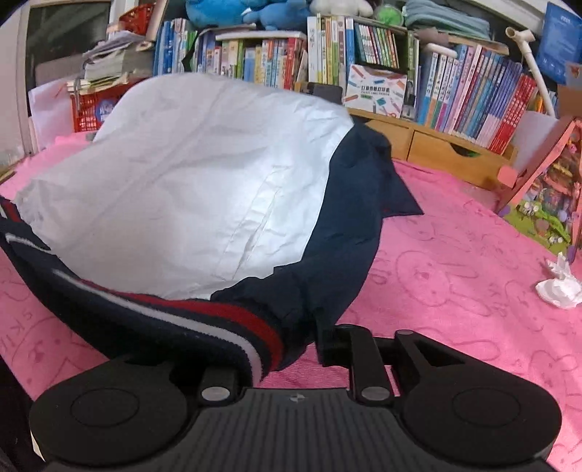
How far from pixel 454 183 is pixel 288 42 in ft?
1.456

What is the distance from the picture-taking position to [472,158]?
45.4 cm

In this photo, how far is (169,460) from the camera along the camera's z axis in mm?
34

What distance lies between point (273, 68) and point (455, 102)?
1.284 feet

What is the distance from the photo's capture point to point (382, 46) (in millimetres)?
440

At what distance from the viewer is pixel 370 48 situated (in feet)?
1.479

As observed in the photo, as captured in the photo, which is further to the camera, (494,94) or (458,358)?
(494,94)

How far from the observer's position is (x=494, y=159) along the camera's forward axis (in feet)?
1.440

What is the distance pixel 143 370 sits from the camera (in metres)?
0.060

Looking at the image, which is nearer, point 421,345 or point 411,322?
point 421,345

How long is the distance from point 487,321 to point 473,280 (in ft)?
0.187

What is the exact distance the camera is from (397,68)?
0.458 m

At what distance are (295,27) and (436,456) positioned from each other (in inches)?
26.42

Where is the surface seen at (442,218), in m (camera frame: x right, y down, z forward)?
(0.202, -0.046, 0.342)

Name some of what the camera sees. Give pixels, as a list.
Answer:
- hem [218, 320]
- pink toy house [546, 182]
- crumpled tissue [560, 287]
- jacket [200, 163]

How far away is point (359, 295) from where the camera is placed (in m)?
0.217

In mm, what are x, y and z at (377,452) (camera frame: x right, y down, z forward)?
(15, 37, 39)

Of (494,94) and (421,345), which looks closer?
(421,345)
